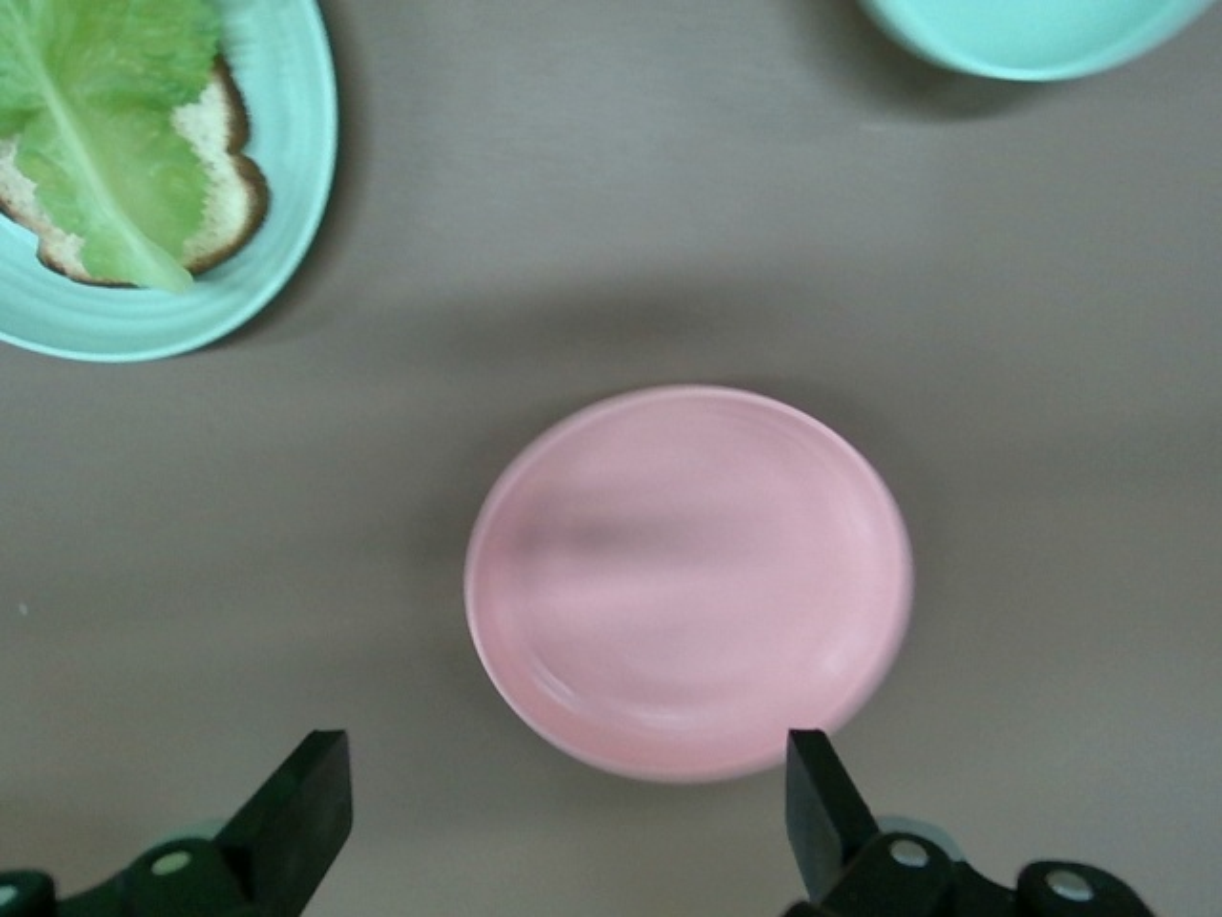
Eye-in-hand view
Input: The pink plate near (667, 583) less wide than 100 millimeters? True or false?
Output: false
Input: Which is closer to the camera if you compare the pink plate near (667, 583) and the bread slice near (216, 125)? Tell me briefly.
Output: the bread slice
